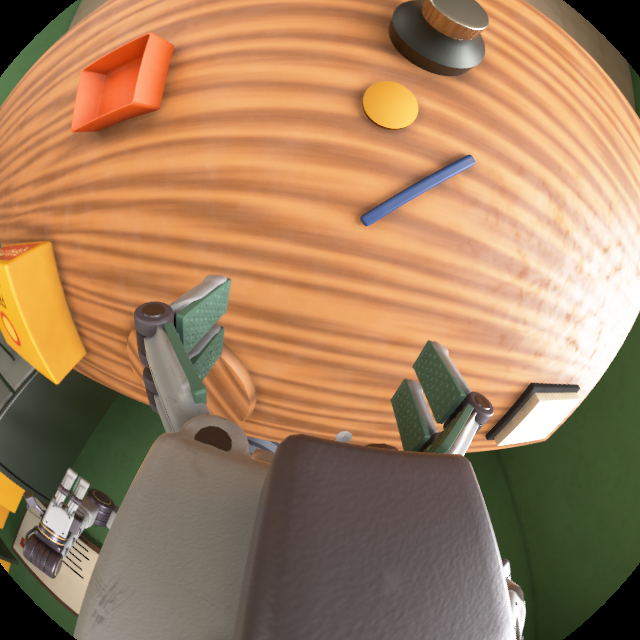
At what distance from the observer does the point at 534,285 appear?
26.9 cm

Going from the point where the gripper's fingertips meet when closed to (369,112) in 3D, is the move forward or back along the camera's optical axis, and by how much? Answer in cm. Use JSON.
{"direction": "forward", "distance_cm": 4.7}

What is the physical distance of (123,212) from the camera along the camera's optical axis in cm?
25.6

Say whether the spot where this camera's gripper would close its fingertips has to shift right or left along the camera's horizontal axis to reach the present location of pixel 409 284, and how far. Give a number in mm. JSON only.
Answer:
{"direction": "right", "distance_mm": 114}

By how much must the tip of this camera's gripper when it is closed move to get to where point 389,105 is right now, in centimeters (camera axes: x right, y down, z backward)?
(7.2, -24.0, -4.0)

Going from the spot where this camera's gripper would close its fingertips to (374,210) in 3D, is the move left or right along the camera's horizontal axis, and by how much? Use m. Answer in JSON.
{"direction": "right", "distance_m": 0.059}

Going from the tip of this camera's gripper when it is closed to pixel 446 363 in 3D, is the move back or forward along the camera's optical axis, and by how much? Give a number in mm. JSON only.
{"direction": "back", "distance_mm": 26}

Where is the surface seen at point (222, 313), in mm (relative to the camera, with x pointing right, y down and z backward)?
(-51, -3, -121)

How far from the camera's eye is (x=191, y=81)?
0.163 meters

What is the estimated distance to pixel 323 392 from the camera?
408 mm

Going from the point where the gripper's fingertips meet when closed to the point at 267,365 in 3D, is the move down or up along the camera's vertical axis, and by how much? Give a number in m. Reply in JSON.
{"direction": "down", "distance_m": 0.058}

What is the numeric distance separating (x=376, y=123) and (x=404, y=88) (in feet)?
0.189

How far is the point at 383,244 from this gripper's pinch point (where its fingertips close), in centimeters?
18.6

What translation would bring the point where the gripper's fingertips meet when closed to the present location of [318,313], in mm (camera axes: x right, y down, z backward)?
(-3, -25, -190)

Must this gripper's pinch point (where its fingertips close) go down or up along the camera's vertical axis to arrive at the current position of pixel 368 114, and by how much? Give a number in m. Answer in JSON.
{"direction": "up", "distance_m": 0.229}

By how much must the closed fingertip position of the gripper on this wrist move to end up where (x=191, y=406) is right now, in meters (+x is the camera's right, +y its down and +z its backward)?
(-0.034, 0.006, 0.081)

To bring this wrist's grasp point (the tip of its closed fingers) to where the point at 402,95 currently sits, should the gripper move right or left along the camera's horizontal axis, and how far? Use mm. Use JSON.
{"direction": "right", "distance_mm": 86}

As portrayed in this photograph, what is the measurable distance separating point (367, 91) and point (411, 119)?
5.5cm

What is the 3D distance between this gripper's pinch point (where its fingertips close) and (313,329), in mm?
205

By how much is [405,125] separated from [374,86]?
0.056 metres
